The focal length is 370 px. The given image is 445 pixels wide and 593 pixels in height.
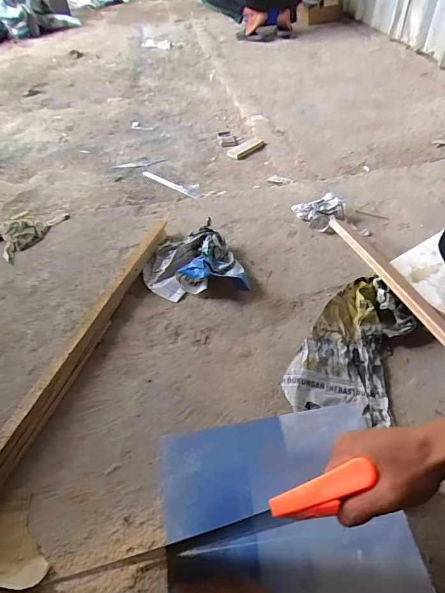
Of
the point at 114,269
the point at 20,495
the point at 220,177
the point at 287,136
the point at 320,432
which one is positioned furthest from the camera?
the point at 287,136

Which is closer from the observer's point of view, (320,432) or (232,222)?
(320,432)

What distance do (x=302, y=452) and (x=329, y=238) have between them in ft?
1.961

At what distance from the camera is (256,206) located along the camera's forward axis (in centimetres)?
104.0

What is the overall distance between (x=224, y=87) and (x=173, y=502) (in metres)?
1.797

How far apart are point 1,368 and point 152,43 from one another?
2223 mm

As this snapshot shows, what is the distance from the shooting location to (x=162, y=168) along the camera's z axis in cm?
128.2

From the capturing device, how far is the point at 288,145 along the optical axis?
1.377 metres

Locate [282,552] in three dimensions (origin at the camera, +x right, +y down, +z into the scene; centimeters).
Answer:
(6.7, 28.5, 41.1)

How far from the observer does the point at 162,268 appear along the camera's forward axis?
0.868 meters

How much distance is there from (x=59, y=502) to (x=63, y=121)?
5.080ft

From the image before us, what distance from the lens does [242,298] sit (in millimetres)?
804

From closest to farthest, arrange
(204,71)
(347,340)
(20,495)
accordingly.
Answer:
1. (20,495)
2. (347,340)
3. (204,71)

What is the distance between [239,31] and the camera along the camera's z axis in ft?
7.396

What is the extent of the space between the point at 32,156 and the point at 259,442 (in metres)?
1.405

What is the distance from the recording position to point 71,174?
1.285 metres

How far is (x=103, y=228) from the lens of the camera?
100.2 cm

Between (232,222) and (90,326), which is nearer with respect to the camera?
(90,326)

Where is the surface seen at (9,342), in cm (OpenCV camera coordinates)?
(-44.3, 9.5, 76.7)

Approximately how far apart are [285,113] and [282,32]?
1.228 meters

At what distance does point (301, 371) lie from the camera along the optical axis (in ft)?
2.168

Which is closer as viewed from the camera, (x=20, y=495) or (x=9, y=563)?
(x=9, y=563)

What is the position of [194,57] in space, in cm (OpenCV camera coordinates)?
(-15.5, -133.8, 206.3)
